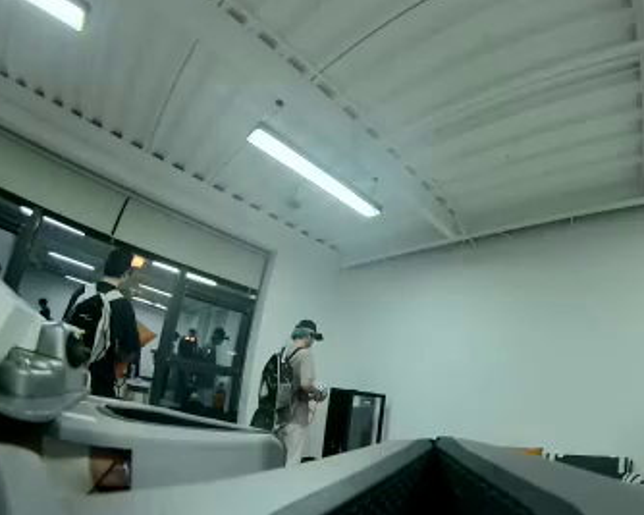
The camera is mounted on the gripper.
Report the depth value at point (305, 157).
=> 201 centimetres
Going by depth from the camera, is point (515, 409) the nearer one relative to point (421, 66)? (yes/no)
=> no
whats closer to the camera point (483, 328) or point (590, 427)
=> point (590, 427)
